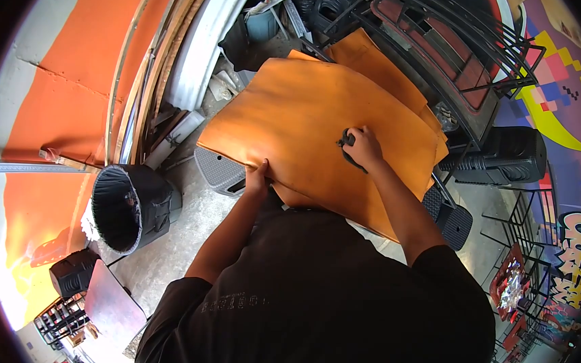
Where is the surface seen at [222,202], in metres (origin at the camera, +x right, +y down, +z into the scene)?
(-0.534, 0.162, 1.577)

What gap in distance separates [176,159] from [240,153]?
1.197 meters

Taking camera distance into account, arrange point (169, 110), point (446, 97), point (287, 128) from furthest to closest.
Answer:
1. point (169, 110)
2. point (446, 97)
3. point (287, 128)

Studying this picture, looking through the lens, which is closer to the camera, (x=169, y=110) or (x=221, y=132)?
(x=221, y=132)

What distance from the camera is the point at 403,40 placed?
1.429 meters

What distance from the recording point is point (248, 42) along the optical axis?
1.462 meters

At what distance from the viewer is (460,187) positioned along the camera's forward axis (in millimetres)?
1514

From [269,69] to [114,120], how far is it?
4.582 feet

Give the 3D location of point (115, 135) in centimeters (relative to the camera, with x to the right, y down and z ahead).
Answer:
(-139.7, -37.2, 120.8)

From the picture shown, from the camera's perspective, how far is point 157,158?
4.728 ft

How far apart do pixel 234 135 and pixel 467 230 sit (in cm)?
142.0

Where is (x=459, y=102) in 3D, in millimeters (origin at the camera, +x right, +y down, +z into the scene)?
(1064, -514, 937)

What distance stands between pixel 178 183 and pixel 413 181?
1.653m

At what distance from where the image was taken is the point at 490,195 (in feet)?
4.961

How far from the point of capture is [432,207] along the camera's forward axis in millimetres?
733

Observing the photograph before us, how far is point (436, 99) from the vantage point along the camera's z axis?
4.899 ft

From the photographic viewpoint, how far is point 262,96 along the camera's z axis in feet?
2.296

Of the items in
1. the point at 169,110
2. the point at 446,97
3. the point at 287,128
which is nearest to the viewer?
the point at 287,128

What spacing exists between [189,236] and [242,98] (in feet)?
4.414

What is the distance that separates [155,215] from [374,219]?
1.180 m

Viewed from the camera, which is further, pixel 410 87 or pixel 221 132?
pixel 410 87

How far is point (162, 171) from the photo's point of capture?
1542mm

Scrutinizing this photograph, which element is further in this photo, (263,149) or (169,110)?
(169,110)
